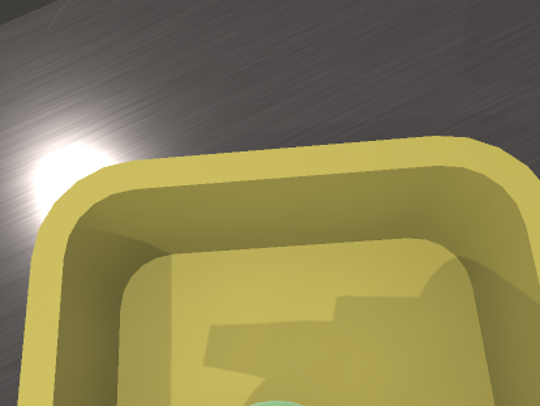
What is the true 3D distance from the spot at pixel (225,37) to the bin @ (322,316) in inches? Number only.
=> 4.3
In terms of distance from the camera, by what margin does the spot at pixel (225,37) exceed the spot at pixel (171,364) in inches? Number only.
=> 1.9
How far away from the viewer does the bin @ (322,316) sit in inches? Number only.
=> 7.4
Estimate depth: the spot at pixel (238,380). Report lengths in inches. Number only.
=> 7.2
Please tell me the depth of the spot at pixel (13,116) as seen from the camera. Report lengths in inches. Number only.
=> 8.9
